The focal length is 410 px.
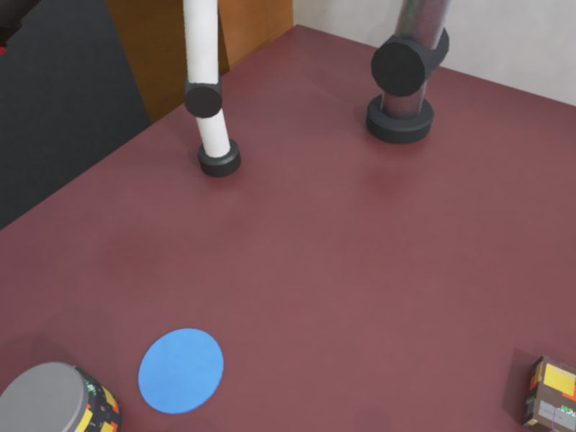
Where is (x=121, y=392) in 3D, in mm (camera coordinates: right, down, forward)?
(-189, 201, 470)

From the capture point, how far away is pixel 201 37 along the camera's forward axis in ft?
1.69

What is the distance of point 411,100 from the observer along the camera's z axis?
26.31 inches

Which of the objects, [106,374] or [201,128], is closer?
[106,374]

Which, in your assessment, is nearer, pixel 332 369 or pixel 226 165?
pixel 332 369

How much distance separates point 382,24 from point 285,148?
388 millimetres

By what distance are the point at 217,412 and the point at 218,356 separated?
0.06 metres

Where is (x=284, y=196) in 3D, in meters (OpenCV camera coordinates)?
(-0.005, -0.031, 0.650)

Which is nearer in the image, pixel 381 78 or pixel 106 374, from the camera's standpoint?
pixel 106 374

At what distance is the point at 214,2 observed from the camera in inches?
19.49

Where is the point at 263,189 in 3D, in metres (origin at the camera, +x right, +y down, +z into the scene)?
(-0.039, -0.042, 0.661)

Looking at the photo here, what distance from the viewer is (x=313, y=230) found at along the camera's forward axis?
604 millimetres

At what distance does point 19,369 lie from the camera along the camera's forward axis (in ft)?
1.62

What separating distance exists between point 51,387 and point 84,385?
29 mm

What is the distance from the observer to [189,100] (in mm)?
570

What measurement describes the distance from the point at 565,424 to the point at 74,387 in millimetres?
467

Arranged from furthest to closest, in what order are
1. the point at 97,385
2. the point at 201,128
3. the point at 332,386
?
1. the point at 201,128
2. the point at 332,386
3. the point at 97,385

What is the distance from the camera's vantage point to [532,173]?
2.139 ft

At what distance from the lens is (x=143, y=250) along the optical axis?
0.60 m

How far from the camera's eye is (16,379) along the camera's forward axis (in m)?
0.39

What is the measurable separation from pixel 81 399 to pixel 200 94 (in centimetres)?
39.0

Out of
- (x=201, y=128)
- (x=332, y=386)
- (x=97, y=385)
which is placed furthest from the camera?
(x=201, y=128)

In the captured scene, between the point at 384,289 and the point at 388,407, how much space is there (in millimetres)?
143
